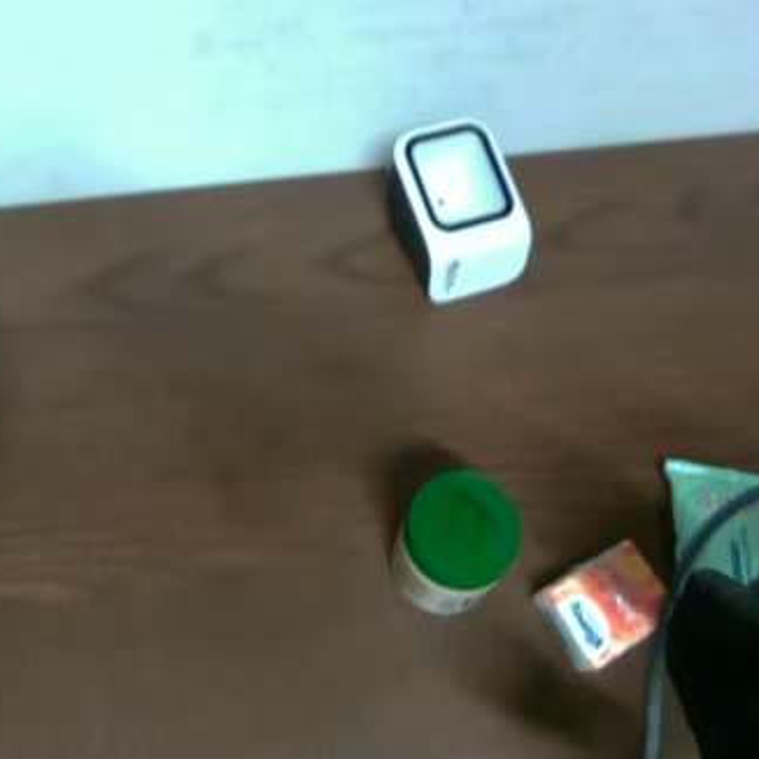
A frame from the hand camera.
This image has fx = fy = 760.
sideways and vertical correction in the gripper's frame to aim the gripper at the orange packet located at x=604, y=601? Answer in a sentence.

It's 18.5cm right and 27.9cm down in the gripper's frame.

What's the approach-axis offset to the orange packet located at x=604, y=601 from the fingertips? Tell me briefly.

28.0cm from the fingertips.

